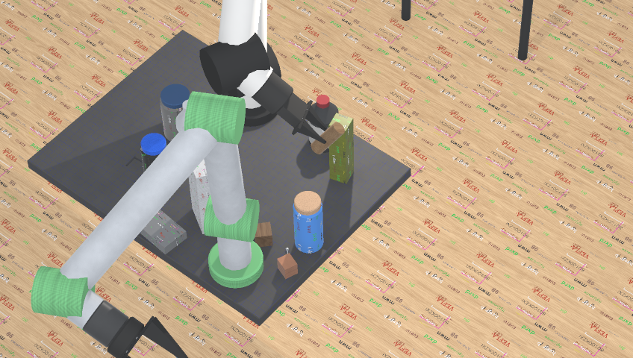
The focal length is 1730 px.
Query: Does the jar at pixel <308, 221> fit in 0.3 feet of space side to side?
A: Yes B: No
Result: A
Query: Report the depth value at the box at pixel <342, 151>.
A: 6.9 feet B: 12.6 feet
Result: B
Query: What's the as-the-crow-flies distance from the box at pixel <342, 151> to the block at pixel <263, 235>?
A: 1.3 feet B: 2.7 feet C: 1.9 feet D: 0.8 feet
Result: D
